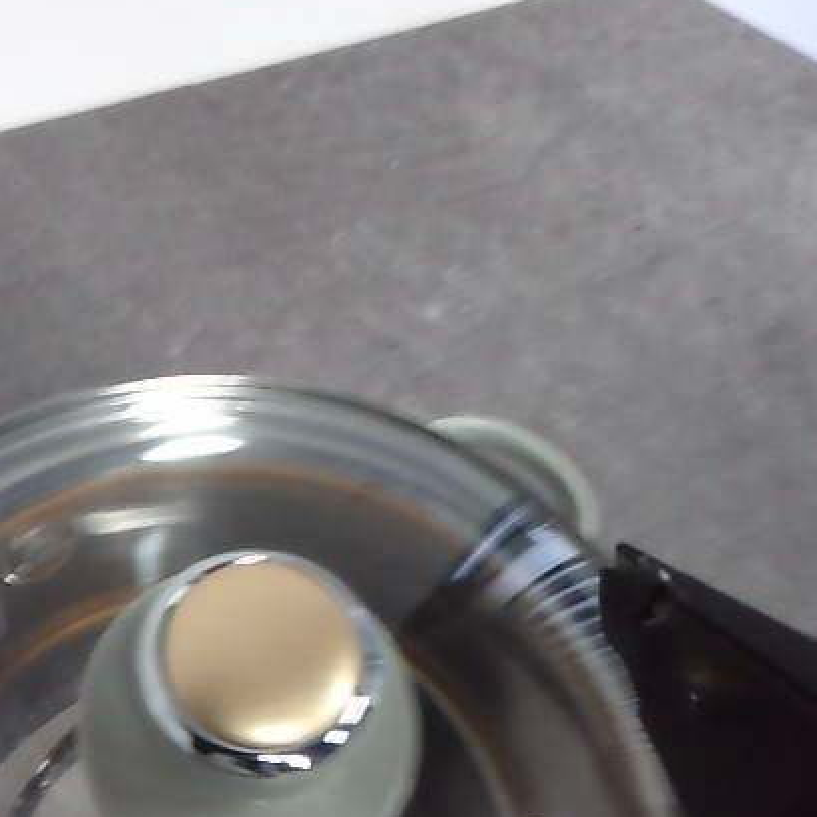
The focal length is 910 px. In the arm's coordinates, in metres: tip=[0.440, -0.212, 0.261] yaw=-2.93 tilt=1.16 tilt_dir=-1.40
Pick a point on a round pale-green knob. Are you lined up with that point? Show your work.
Round pale-green knob: at (251, 717)
Spot straight below the gripper: (275, 740)
Offset right in the picture ≈ -0.004 m
Offset up in the picture ≈ 0.004 m
Picture right, in the arm's axes = (cos(yaw), sin(yaw)) = (cos(-2.93), sin(-2.93)) = (-0.978, -0.210)
Picture up, in the arm's axes = (-sin(yaw), cos(yaw)) = (0.210, -0.978)
Move = offset right × picture right + offset up × picture up = -0.004 × (-0.978, -0.210) + 0.004 × (0.210, -0.978) = (0.005, -0.003) m
Goal = tip + move = (0.440, -0.212) + (0.005, -0.003) = (0.445, -0.215) m
Distance to move = √(0.005² + (-0.003)²) = 0.006 m
Lined up (within 0.02 m)? 0.006 < 0.02, so yes
